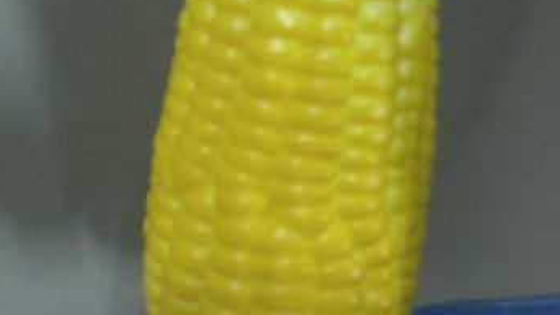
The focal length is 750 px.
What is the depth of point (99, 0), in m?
0.17
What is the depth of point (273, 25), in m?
0.10
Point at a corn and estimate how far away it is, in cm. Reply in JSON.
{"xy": [292, 154], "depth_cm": 10.8}
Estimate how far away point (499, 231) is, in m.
0.19
